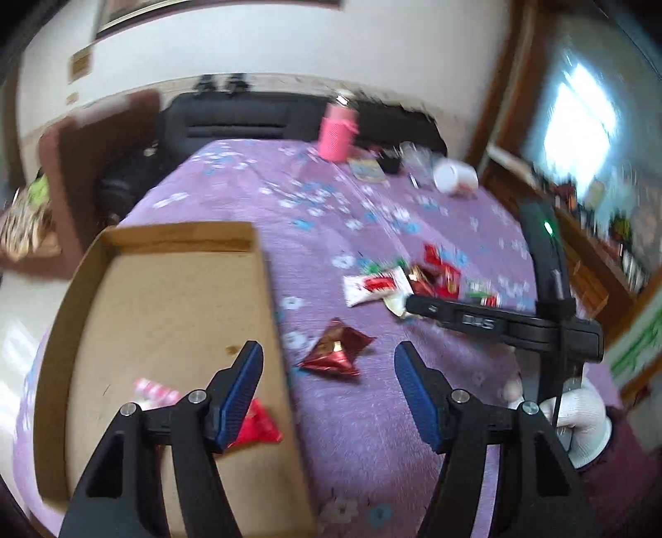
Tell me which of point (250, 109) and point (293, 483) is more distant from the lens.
Point (250, 109)
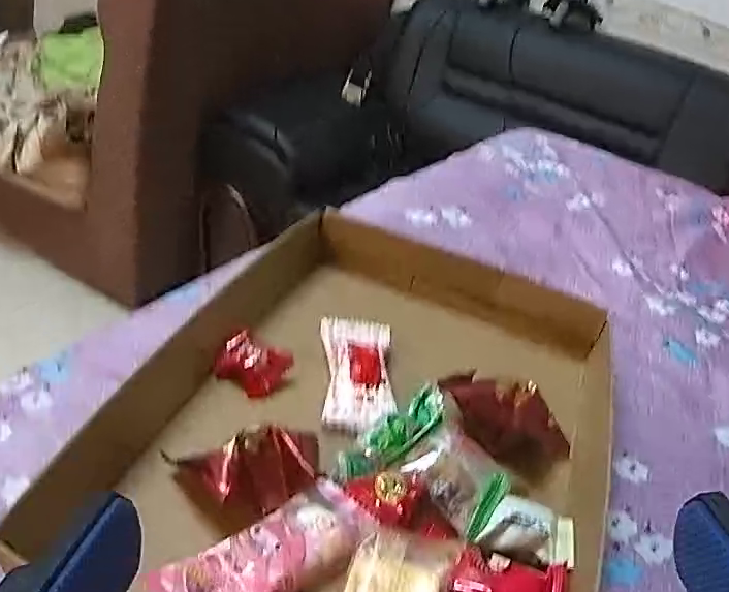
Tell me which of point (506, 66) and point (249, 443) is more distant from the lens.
Point (506, 66)
